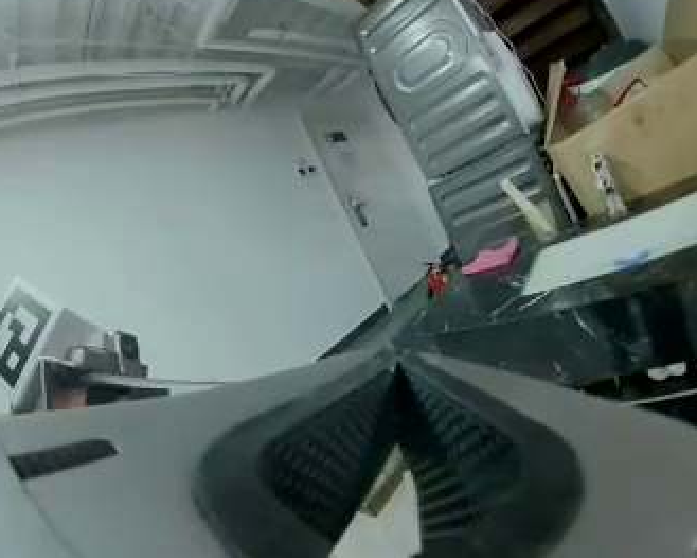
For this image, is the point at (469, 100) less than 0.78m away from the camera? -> Nope
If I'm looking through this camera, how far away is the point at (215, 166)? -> About 2.19m
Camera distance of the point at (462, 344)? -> About 0.60m
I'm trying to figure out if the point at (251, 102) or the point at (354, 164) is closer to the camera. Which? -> The point at (251, 102)
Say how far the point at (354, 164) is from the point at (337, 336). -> About 1.70m
